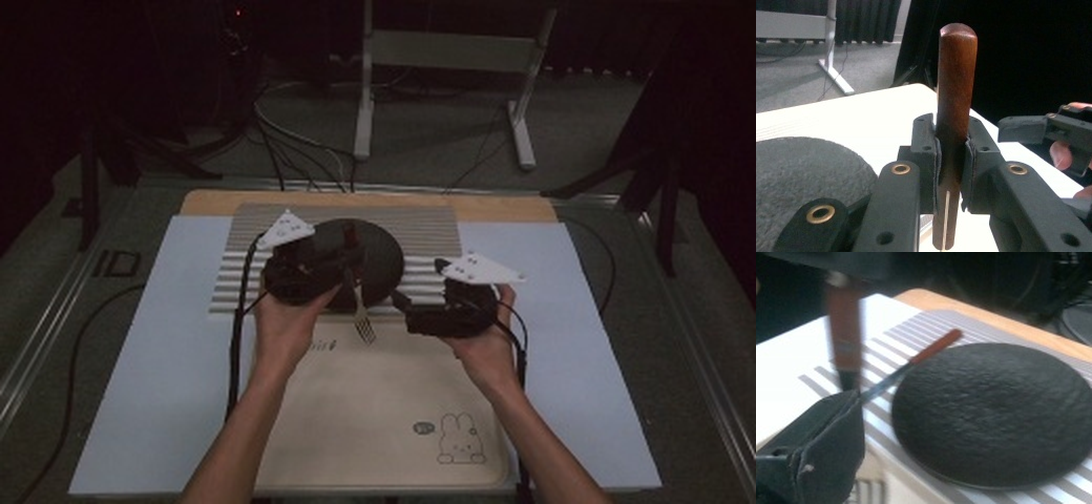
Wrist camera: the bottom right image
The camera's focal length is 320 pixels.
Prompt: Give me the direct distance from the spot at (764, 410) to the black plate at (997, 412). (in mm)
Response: 260 millimeters

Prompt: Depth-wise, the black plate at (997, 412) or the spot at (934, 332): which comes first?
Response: the black plate at (997, 412)

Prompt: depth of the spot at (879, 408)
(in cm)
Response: 35.3 centimeters

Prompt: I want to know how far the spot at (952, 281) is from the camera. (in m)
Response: 1.589 meters

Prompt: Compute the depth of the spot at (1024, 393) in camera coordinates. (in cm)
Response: 33.4 centimeters

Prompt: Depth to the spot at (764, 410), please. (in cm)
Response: 37.2 centimeters

